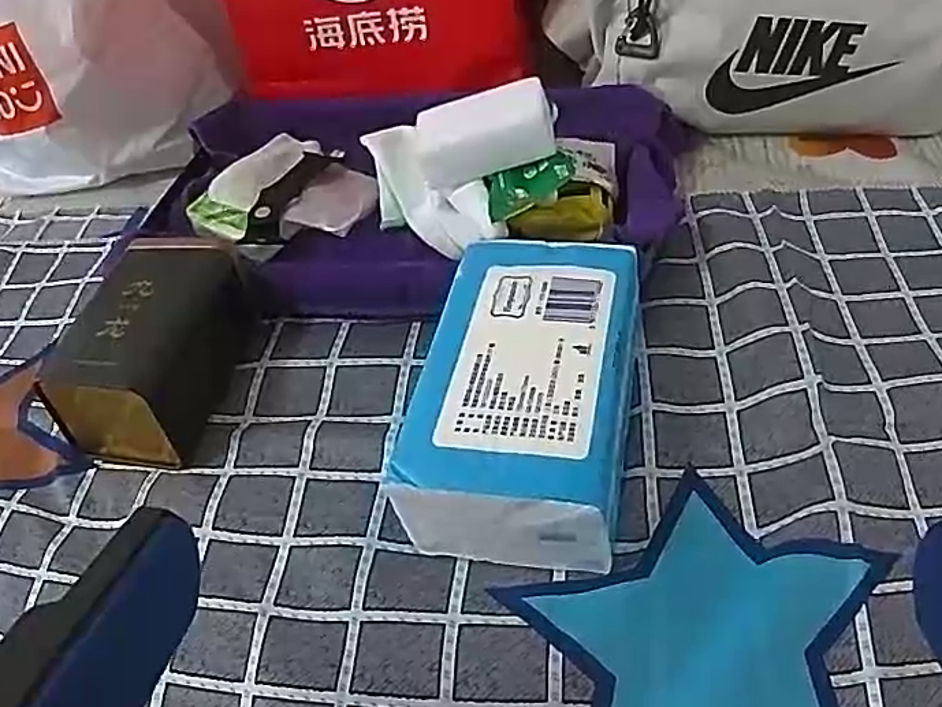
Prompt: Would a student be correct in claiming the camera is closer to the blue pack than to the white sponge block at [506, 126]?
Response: yes

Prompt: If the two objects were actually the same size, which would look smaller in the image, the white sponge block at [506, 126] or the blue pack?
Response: the white sponge block

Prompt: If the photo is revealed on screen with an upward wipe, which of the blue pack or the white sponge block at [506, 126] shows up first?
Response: the blue pack

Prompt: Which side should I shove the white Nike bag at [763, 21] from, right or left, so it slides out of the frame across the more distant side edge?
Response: right

